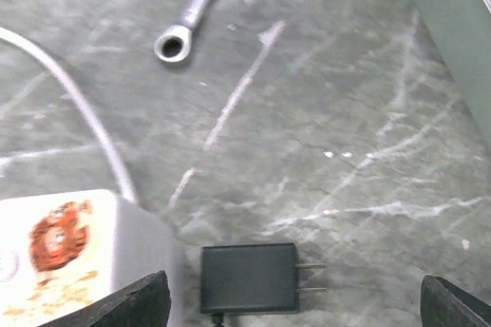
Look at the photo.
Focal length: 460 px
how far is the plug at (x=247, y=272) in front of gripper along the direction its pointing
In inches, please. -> Still 2 in.
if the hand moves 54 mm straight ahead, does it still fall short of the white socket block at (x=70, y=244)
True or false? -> false
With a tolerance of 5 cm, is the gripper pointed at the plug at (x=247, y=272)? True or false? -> false
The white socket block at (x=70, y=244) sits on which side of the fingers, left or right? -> Going by the photo, left.
